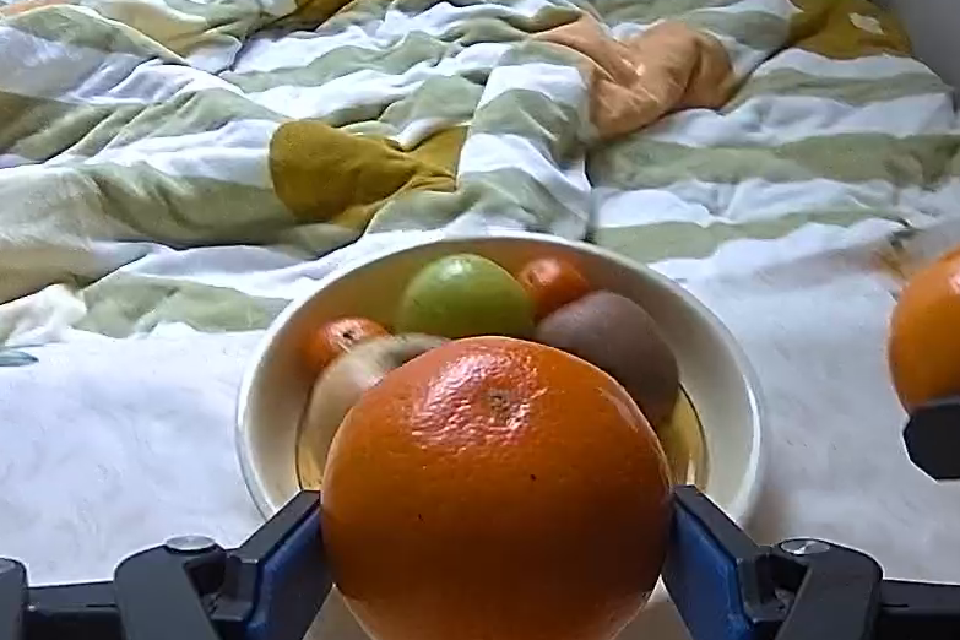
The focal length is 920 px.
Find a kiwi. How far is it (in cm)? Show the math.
Position in the image: (598, 326)
Edges: (566, 305), (678, 389)
Span in the image = sqrt((678 - 566)^2 + (389 - 305)^2) = 140 px
True span ≈ 5.3 cm
Depth = focal length * true span / span in the image = 920 * 5.3 / 140 = 34.8 cm
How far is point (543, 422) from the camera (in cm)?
12.2
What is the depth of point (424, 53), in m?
0.969
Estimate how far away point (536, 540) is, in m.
0.115
